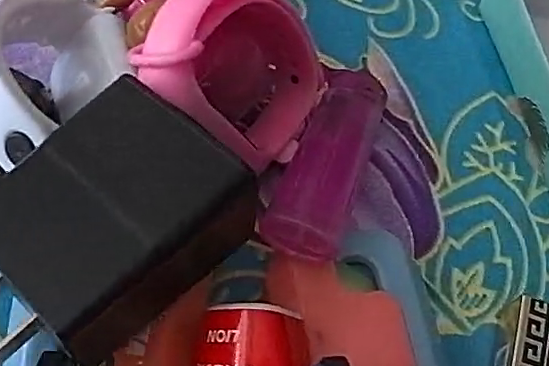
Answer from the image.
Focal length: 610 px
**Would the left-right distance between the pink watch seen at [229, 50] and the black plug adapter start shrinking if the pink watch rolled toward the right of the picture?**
No

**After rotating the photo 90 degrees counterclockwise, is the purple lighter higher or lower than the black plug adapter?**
Higher

